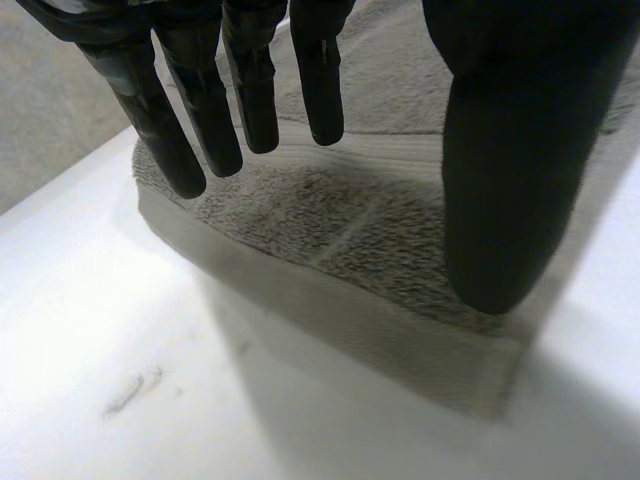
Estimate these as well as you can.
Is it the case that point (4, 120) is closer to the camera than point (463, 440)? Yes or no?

No

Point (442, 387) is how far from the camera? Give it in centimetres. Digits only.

10.7

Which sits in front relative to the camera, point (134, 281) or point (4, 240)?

point (134, 281)

